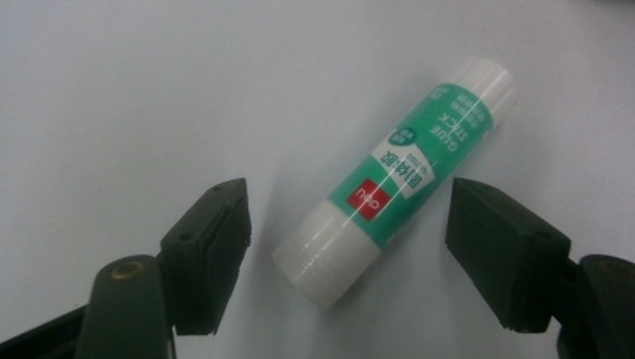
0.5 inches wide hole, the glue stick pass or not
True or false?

False.

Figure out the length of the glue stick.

4.0 inches.

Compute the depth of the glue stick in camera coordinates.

4.0 inches.

